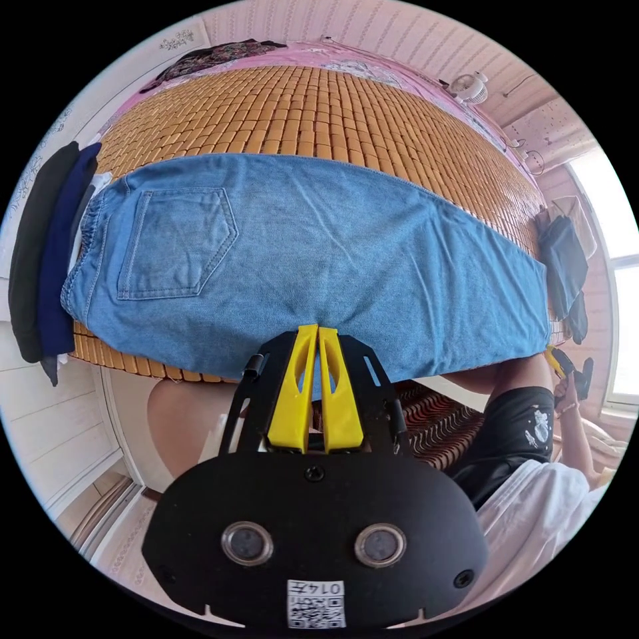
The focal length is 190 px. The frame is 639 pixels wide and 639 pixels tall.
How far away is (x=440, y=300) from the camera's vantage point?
0.629ft

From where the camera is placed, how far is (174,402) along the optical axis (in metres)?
0.154

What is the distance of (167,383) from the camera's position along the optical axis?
0.533 feet

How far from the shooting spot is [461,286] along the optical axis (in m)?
0.199

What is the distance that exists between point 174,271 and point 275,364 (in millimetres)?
151

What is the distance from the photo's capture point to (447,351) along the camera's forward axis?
0.636 feet

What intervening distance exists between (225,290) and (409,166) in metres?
0.322

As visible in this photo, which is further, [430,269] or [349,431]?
[430,269]

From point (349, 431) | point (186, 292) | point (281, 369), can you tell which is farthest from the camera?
point (186, 292)

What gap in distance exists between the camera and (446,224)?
7.94 inches

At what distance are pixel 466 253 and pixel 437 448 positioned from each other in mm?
324

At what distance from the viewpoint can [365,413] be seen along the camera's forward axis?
6.9 cm

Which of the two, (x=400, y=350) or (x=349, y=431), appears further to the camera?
(x=400, y=350)

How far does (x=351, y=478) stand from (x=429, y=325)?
187 millimetres

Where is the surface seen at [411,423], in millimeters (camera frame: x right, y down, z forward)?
(196, 212, 352)

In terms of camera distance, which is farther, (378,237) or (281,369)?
(378,237)

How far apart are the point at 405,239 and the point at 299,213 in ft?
0.399

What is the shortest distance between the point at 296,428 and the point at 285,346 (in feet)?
0.161

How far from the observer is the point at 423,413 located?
1.202ft

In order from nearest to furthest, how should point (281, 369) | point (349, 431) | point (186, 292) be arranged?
point (349, 431) < point (281, 369) < point (186, 292)

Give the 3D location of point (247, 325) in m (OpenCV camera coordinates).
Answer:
(-0.066, -0.001, 0.160)

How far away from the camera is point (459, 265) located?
199 mm

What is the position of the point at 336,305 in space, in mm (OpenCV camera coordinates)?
(14, -18, 170)
